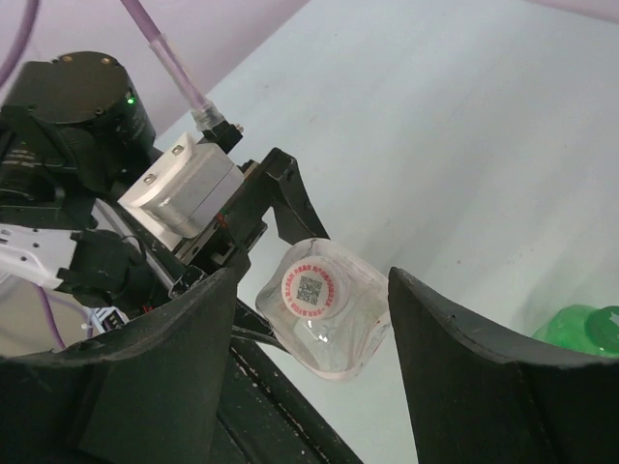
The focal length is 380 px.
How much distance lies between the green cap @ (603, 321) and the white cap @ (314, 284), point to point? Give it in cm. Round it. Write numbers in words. Twenty-two centimetres.
